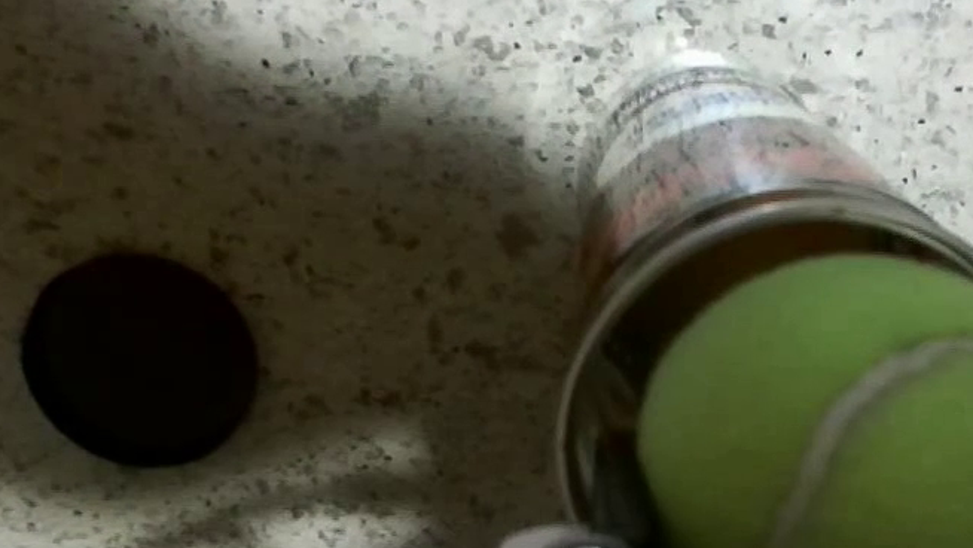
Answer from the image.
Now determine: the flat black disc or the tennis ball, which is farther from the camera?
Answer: The flat black disc.
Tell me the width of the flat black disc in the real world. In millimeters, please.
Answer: 79 mm.
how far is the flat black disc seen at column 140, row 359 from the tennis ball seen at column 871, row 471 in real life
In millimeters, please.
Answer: 316 mm.
